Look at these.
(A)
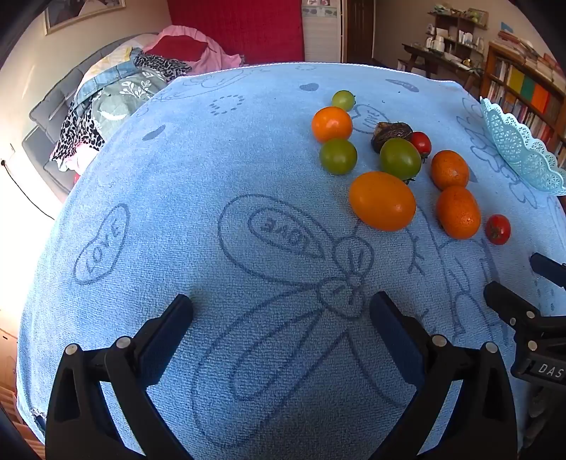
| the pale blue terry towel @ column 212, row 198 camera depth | 15.3 centimeters. |
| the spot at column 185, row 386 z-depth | 8.3 centimeters. |
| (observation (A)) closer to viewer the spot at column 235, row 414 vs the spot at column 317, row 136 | The spot at column 235, row 414. |
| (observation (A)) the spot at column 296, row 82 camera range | 28.9 centimeters. |
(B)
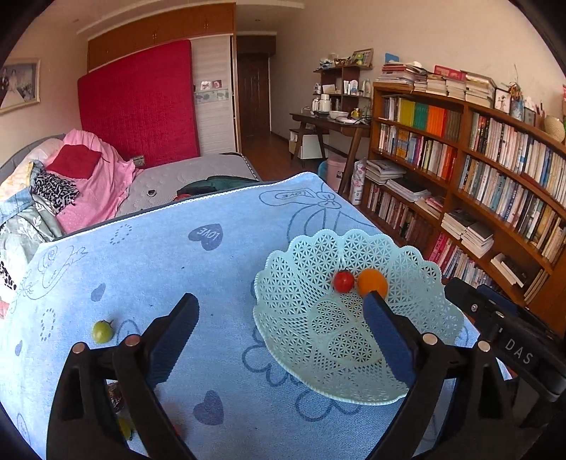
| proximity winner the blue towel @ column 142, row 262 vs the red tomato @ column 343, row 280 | The red tomato. |
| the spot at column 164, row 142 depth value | 238.9 centimeters. |
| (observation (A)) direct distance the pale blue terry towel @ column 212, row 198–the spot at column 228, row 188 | 1.4 centimeters. |
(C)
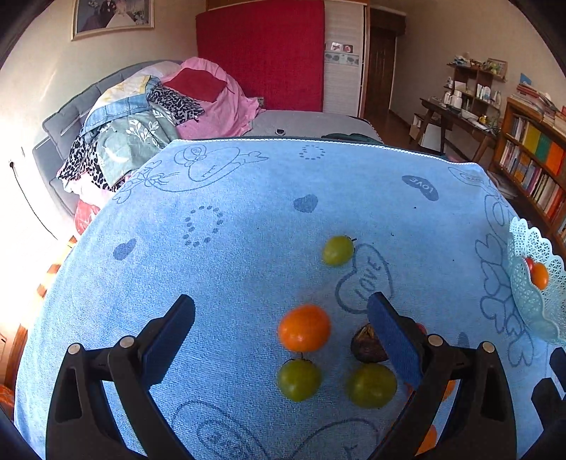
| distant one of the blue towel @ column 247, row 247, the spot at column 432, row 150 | The spot at column 432, row 150. |
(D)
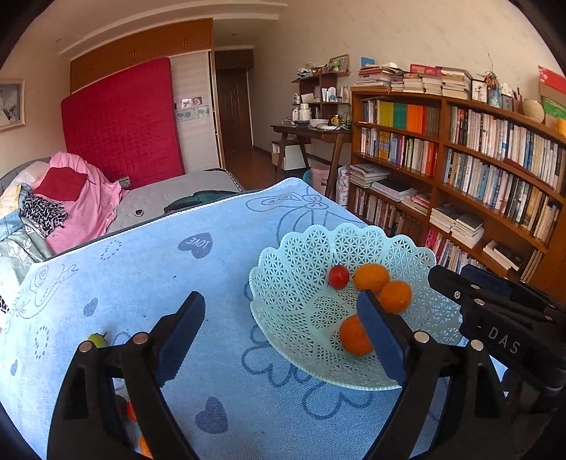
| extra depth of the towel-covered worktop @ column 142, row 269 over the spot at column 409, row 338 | 23.1 centimeters. |
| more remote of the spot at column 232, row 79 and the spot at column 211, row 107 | The spot at column 232, row 79. |
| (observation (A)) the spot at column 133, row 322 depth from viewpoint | 10.2 centimeters. |
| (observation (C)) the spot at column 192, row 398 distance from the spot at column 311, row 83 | 303.6 centimeters. |
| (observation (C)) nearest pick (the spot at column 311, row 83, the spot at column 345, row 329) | The spot at column 345, row 329. |
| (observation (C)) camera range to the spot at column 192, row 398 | 11.6 centimeters. |
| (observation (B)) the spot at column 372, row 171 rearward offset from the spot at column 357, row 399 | 145.3 centimeters. |
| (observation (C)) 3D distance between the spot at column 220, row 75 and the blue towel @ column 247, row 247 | 194.2 centimeters. |
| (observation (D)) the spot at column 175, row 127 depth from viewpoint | 237.5 centimeters. |
